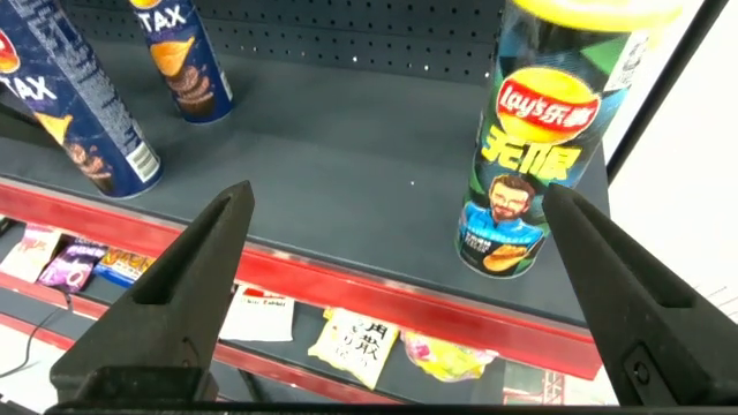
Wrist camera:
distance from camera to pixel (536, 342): 28.8 cm
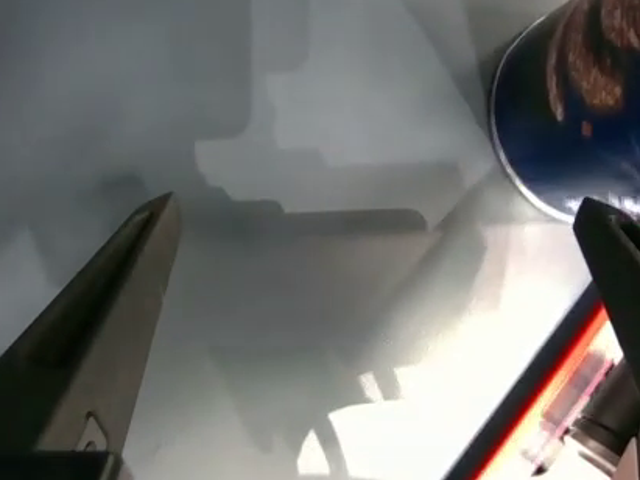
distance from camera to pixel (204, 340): 14.5 cm
